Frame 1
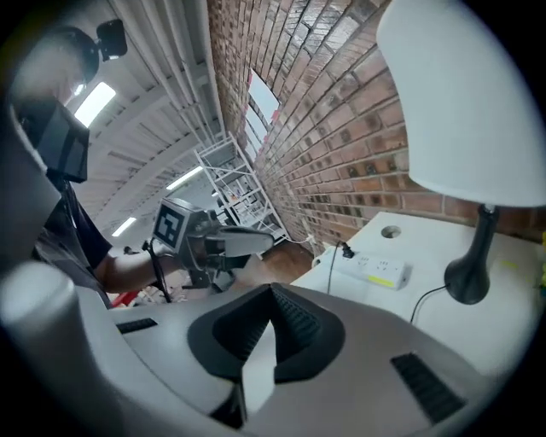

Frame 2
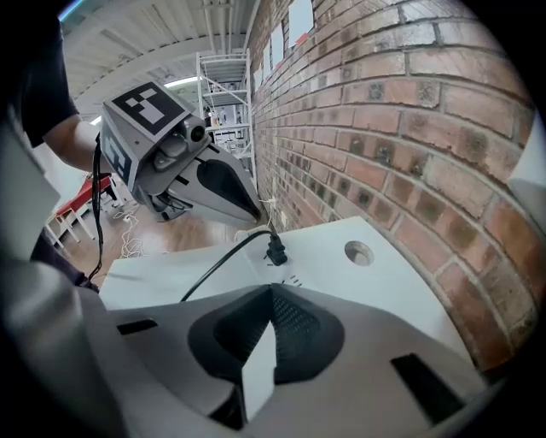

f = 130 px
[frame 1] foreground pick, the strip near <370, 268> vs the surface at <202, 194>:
strip near <370, 268>
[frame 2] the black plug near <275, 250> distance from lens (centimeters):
15
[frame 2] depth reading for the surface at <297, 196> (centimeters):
63
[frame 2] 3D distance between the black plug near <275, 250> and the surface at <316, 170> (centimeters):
39
